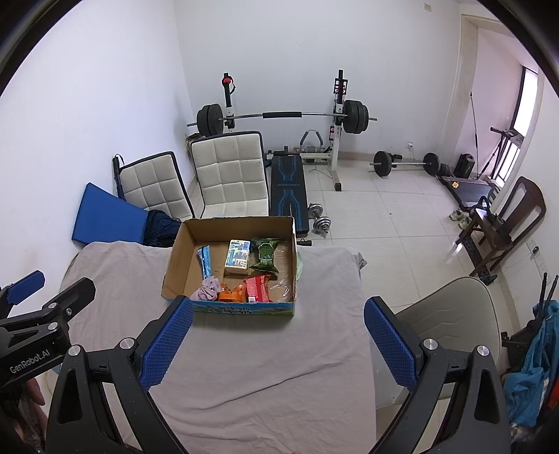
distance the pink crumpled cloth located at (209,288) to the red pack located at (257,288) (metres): 0.12
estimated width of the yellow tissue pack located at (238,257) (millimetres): 64
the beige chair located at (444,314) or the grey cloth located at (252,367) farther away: beige chair
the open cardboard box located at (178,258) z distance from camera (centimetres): 56
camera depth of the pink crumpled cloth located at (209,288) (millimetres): 518
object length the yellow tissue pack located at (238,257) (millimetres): 99
